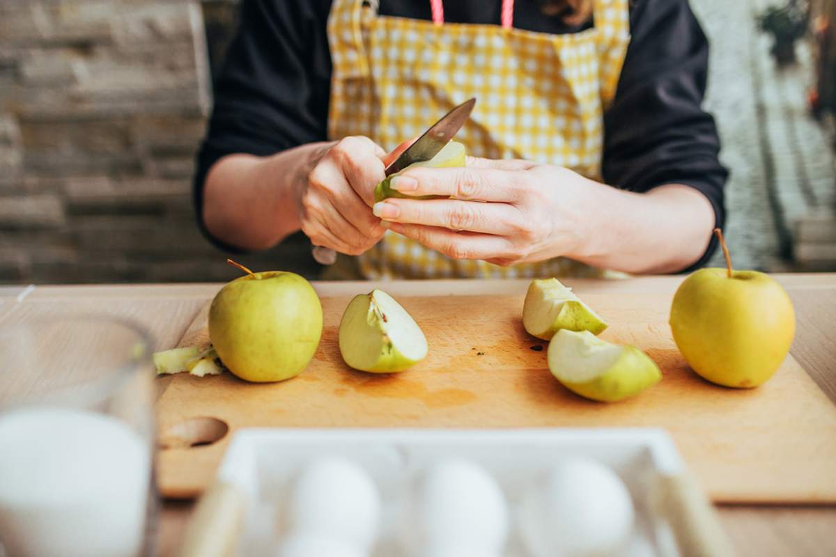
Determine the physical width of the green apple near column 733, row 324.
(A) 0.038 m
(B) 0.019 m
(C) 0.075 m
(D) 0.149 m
(C)
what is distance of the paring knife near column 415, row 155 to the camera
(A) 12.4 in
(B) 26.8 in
(B)
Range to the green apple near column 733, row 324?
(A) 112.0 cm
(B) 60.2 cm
(B)
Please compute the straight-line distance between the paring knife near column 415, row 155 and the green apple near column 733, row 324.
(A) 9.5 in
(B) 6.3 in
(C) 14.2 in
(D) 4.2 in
(A)
